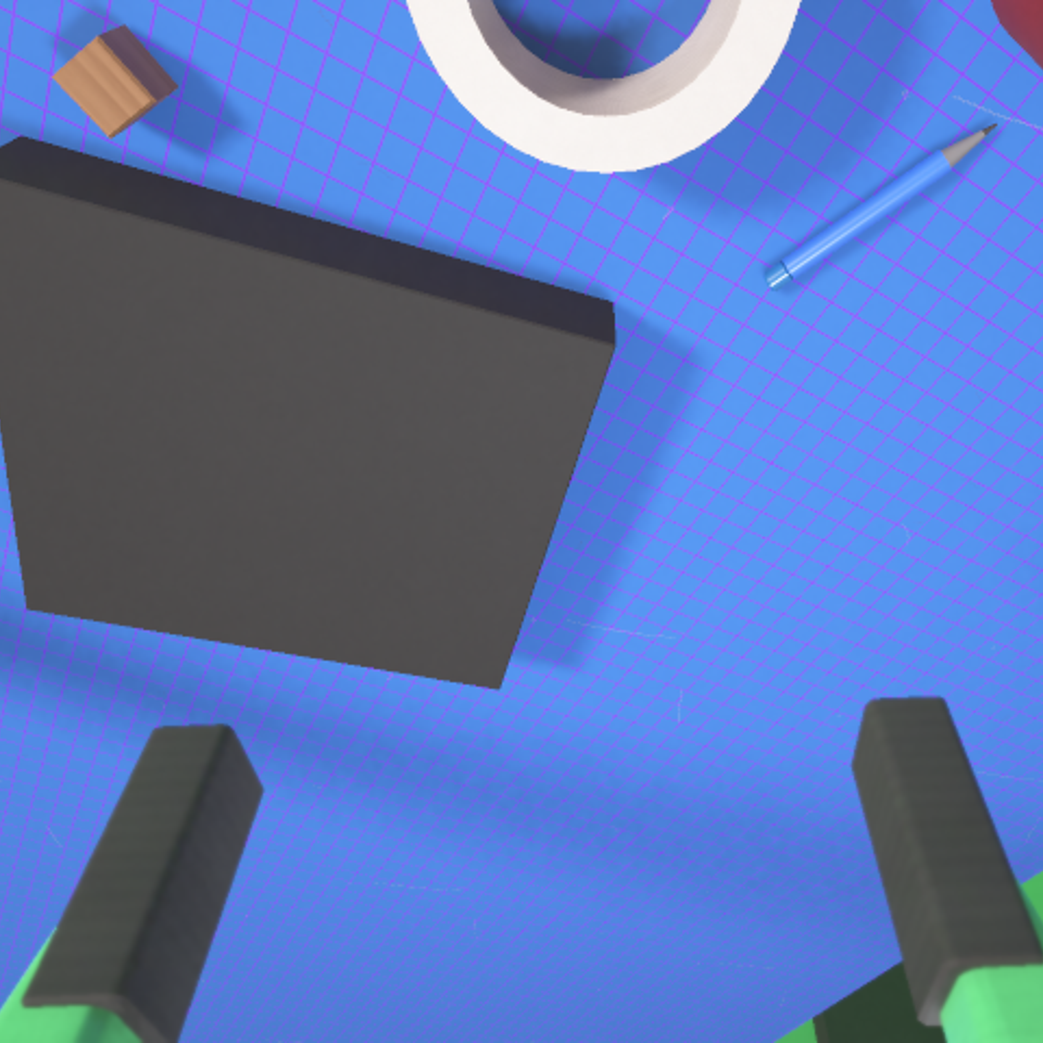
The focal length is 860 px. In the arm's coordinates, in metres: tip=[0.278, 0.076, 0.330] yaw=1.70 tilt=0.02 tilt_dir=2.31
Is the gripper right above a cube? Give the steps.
Cube: at (116, 81)
Where the gripper would land: (571, 163)
Offset right in the picture ≈ -0.136 m
Offset up in the picture ≈ 0.035 m
Picture right, in the arm's axes = (cos(yaw), sin(yaw)) = (cos(1.70), sin(1.70)) = (-0.129, 0.992)
Picture up, in the arm's axes = (-sin(yaw), cos(yaw)) = (-0.992, -0.129)
Move = offset right · picture right + offset up · picture up = -0.136 · (-0.129, 0.992) + 0.035 · (-0.992, -0.129) = (-0.017, -0.139) m
Target = tip + move = (0.278, 0.076) + (-0.017, -0.139) = (0.261, -0.063) m
Distance to move = √((-0.017)² + (-0.139)²) = 0.140 m
Lined up (within 0.02 m)? 0.140 ≥ 0.02, so no
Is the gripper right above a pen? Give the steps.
Pen: at (872, 211)
Where the gripper would land: (571, 163)
Offset right in the picture ≈ 0.108 m
Offset up in the picture ≈ -0.018 m
Picture right, in the arm's axes = (cos(yaw), sin(yaw)) = (cos(1.70), sin(1.70)) = (-0.129, 0.992)
Picture up, in the arm's axes = (-sin(yaw), cos(yaw)) = (-0.992, -0.129)
Move = offset right · picture right + offset up · picture up = 0.108 · (-0.129, 0.992) + (-0.018) · (-0.992, -0.129) = (0.004, 0.109) m
Target = tip + move = (0.278, 0.076) + (0.004, 0.109) = (0.282, 0.185) m
Distance to move = √(0.004² + 0.109²) = 0.109 m
Lined up (within 0.02 m)? 0.109 ≥ 0.02, so no
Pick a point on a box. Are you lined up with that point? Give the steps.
Box: at (272, 418)
Where the gripper would land: (571, 163)
Offset right in the picture ≈ -0.115 m
Offset up in the picture ≈ -0.076 m
Picture right, in the arm's axes = (cos(yaw), sin(yaw)) = (cos(1.70), sin(1.70)) = (-0.129, 0.992)
Picture up, in the arm's axes = (-sin(yaw), cos(yaw)) = (-0.992, -0.129)
Move = offset right · picture right + offset up · picture up = -0.115 · (-0.129, 0.992) + (-0.076) · (-0.992, -0.129) = (0.090, -0.104) m
Target = tip + move = (0.278, 0.076) + (0.090, -0.104) = (0.368, -0.028) m
Distance to move = √(0.090² + (-0.104)²) = 0.138 m
Lined up (within 0.02 m)? 0.138 ≥ 0.02, so no
